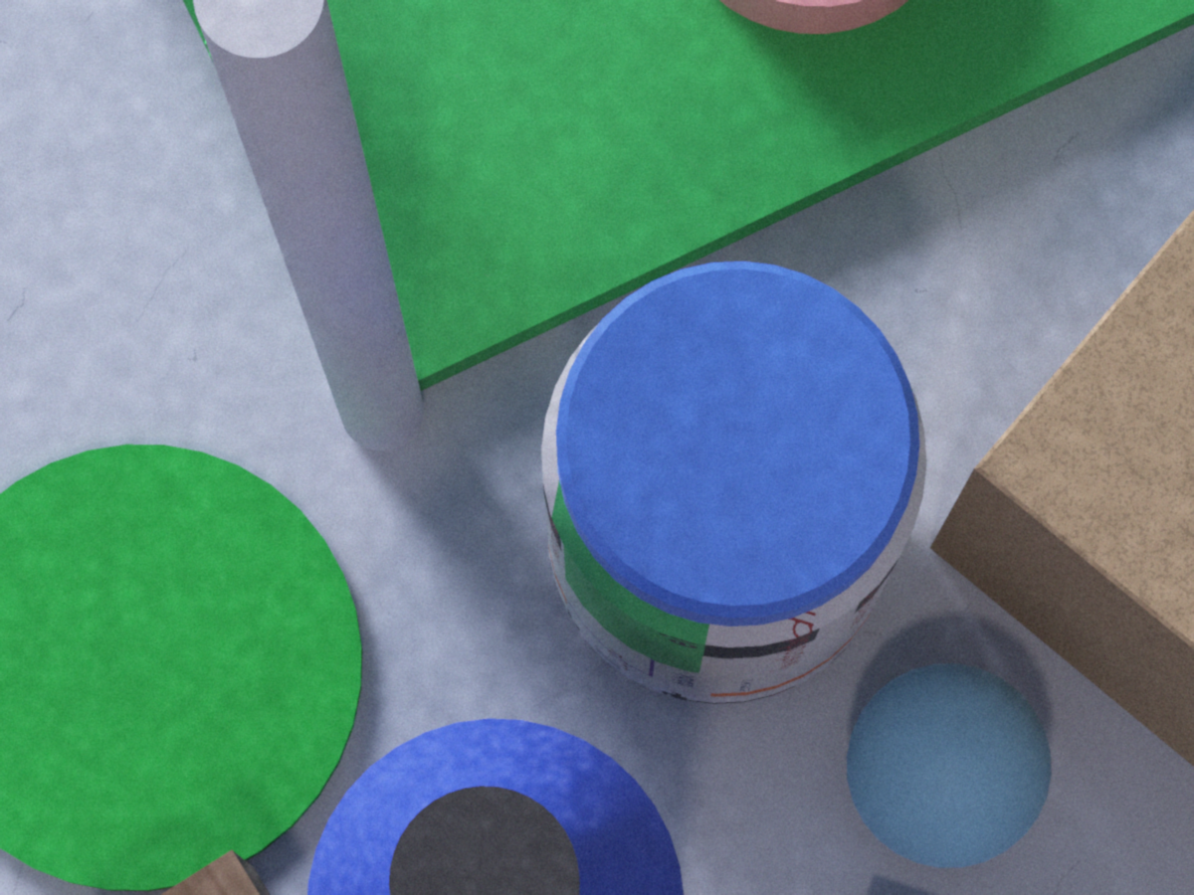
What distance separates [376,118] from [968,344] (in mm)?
140

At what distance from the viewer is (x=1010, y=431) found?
669mm

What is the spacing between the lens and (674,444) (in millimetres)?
648

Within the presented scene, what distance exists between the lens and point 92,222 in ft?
2.538

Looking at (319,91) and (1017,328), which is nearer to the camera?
(319,91)

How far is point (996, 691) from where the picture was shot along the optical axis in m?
0.718

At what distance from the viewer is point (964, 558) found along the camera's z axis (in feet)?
2.432

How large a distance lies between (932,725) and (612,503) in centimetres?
10.3

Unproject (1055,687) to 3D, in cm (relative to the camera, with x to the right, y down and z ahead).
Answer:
(9.9, 5.2, 75.3)

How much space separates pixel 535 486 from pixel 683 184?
0.074 metres

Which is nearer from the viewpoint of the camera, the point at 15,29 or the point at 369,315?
the point at 369,315

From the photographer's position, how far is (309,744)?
74.7cm

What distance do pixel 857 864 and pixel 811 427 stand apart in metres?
0.135

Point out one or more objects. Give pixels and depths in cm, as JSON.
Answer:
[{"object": "coaster", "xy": [164, 665], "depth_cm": 75.0}]

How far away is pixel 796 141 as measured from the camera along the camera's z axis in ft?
2.512

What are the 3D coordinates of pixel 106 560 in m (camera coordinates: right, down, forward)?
(-0.107, 0.025, 0.755)

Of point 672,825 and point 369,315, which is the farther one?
point 672,825

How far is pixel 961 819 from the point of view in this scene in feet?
2.326
